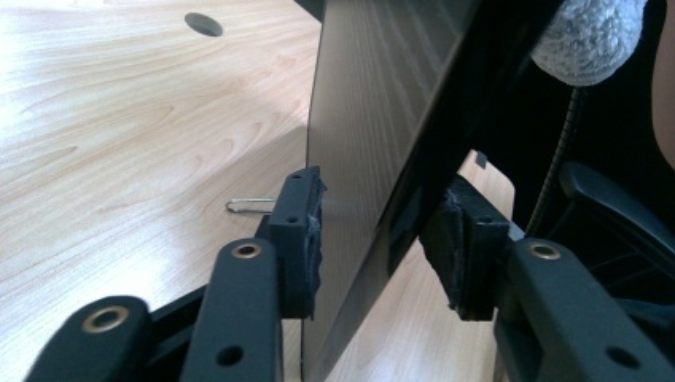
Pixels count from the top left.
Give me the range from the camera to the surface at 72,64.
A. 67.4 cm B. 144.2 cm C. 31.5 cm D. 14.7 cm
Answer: C
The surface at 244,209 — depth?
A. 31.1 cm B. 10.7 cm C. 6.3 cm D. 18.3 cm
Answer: A
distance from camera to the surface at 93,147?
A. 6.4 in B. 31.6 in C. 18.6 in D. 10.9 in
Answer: D
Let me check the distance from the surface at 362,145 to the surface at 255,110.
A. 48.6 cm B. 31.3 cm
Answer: B
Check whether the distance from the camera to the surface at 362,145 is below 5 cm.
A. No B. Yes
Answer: A
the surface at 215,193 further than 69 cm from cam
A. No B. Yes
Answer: A
